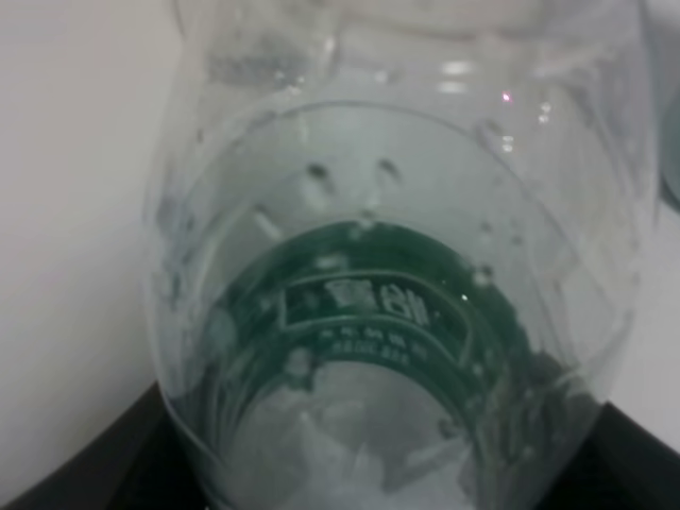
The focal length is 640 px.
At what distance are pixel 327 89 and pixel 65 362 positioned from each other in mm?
143

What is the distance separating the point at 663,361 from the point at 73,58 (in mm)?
234

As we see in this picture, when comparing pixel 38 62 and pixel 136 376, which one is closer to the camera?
pixel 136 376

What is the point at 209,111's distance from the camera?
0.241 meters

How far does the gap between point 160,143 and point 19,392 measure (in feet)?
0.320

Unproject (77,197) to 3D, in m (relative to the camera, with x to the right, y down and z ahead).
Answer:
(-0.085, -0.020, 0.211)

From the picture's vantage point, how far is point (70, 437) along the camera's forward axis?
0.532 feet

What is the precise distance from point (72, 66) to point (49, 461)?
0.158m

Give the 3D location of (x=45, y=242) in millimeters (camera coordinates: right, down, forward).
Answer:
(-90, -5, 199)

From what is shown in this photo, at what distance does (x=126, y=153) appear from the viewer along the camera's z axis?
0.732ft

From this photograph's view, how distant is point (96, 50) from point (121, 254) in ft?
0.339

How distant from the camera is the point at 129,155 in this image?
222 millimetres

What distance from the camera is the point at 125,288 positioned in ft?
0.631

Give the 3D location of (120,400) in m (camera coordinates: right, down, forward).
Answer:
(-0.057, 0.037, 0.170)

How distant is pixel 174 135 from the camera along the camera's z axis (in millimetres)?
230

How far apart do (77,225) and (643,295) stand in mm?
178

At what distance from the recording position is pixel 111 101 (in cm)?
23.9

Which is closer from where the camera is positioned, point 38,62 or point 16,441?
point 16,441

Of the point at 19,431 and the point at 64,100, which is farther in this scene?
the point at 64,100

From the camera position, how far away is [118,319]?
0.607ft

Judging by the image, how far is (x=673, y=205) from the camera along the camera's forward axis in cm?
22.3
